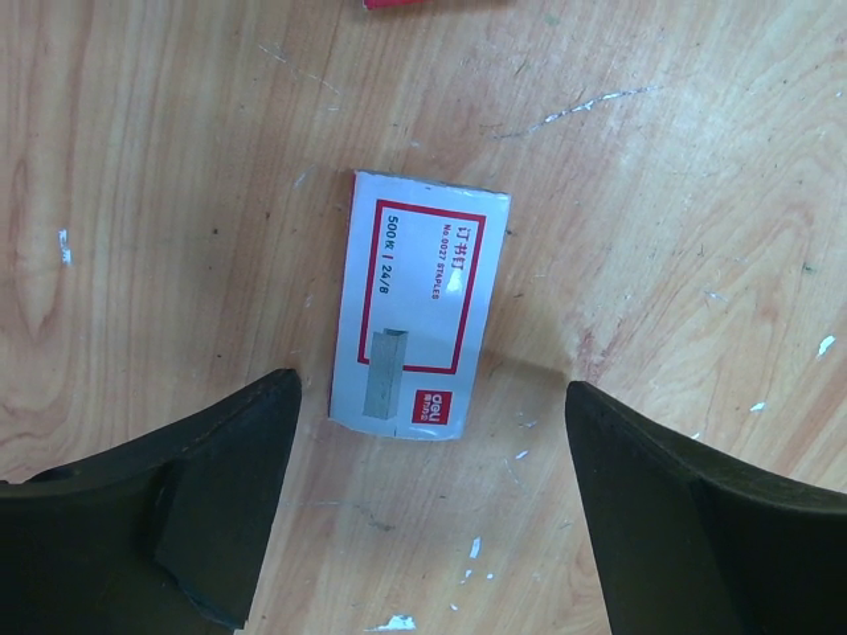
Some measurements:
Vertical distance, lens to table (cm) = 14.0
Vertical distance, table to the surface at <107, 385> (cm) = 0.0
